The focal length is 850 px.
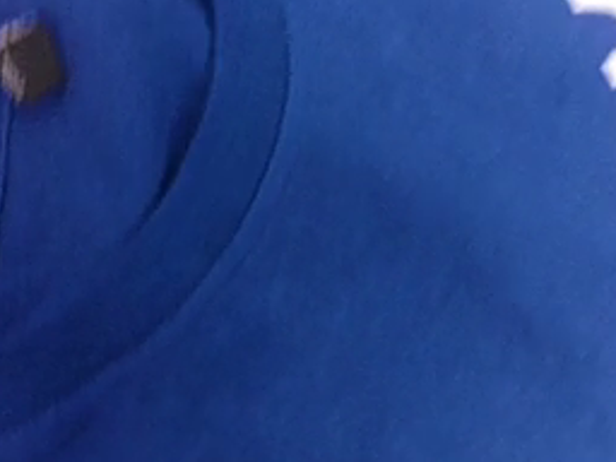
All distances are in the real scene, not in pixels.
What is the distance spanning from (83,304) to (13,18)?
2.56 inches

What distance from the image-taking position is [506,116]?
18.7cm

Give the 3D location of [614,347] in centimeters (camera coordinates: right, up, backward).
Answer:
(6.8, -2.5, -17.8)

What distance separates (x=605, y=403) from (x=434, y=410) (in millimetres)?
39

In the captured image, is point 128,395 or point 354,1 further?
point 354,1

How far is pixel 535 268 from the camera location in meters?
0.180

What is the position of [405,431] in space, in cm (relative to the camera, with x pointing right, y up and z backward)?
(2.0, -4.1, -16.8)

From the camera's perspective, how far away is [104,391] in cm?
16.3

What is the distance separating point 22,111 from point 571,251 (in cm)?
12.3

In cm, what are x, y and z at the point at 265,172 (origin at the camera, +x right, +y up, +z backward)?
(-0.9, 1.2, -17.6)

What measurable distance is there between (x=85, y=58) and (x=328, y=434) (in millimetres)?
93

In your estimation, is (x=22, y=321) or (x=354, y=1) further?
(x=354, y=1)

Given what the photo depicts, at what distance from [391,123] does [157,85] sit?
50 millimetres

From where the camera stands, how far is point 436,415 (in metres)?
0.170

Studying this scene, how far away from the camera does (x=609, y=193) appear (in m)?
0.186

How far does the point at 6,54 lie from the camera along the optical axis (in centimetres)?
17.1

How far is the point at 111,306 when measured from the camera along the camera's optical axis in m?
0.165

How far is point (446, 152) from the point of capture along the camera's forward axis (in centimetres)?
18.3

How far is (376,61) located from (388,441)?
0.082 metres

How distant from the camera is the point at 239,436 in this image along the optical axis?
0.164 meters
